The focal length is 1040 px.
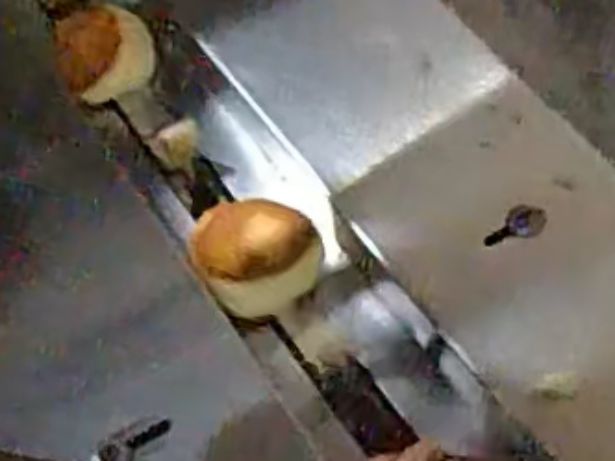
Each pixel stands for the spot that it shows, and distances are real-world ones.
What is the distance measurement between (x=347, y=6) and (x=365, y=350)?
0.287 meters

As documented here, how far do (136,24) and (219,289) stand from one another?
26.8cm

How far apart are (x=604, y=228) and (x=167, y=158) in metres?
0.306

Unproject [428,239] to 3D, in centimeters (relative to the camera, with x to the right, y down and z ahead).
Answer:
(7.8, 0.6, 67.3)

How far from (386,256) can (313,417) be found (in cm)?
11.5

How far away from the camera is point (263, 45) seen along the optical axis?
0.816 m

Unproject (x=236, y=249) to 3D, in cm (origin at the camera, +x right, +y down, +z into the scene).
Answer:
(-4.7, 1.2, 68.1)

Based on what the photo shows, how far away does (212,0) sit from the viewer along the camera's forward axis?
2.859 ft

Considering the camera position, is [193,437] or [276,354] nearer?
[193,437]

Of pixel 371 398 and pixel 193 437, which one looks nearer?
pixel 193 437

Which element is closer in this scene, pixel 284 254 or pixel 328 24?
pixel 284 254

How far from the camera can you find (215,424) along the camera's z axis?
60.1 centimetres

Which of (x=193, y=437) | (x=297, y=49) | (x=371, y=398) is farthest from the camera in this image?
(x=297, y=49)

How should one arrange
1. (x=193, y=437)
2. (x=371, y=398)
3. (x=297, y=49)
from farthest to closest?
(x=297, y=49), (x=371, y=398), (x=193, y=437)

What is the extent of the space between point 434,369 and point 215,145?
24.4 centimetres

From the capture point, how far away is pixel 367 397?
66.1cm

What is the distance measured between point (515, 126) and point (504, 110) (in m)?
0.014

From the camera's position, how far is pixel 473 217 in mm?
677

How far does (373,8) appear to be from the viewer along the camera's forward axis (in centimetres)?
81.0

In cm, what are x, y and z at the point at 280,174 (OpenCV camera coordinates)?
(-2.0, -4.0, 75.5)

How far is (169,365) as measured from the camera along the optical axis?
628 mm

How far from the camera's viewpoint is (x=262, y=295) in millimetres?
677

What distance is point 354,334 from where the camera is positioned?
675mm
